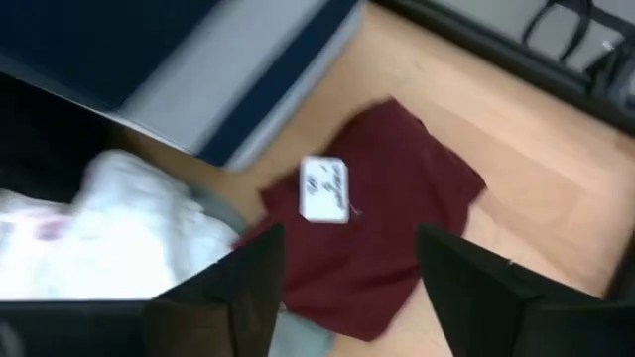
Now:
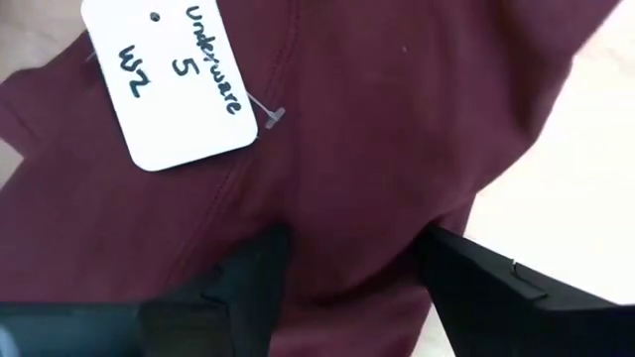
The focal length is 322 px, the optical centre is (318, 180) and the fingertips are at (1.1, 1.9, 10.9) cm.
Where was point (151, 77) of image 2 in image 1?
[318, 189]
